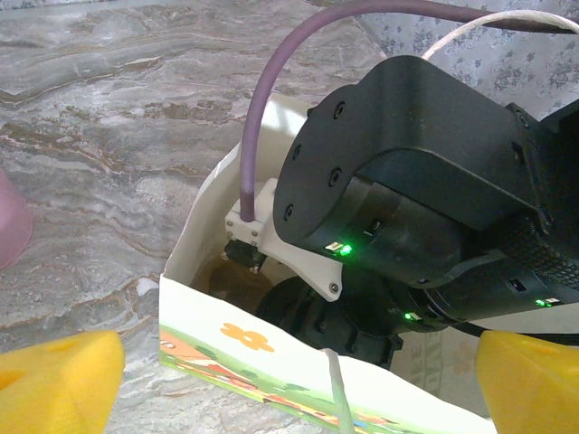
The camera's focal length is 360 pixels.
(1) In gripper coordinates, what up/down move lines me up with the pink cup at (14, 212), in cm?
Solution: down 6.3 centimetres
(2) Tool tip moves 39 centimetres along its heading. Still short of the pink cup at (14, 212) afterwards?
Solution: nope
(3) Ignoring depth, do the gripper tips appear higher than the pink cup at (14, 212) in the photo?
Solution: nope
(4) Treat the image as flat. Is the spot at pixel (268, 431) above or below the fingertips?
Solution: below
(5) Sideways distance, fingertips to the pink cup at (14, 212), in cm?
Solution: left 25.9 centimetres
